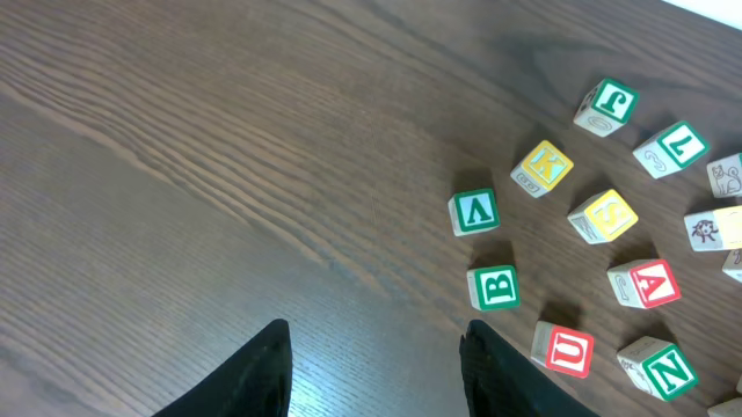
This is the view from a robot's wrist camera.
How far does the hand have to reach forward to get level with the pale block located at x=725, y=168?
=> approximately 0.211 meters
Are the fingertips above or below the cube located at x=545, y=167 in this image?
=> below
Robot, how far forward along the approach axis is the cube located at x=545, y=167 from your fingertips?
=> approximately 0.204 meters
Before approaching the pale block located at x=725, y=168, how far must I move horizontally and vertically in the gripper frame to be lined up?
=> 0.279 meters to the right, 0.029 meters down
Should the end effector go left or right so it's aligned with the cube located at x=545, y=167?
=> right
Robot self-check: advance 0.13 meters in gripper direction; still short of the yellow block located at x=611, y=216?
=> yes
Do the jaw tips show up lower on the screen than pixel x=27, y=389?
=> no
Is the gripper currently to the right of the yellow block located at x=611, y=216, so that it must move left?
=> no
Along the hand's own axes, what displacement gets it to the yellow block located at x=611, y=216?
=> 0.179 meters to the right, 0.056 meters down, 0.179 meters forward
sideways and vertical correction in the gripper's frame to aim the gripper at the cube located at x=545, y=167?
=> 0.132 meters to the right, 0.026 meters down
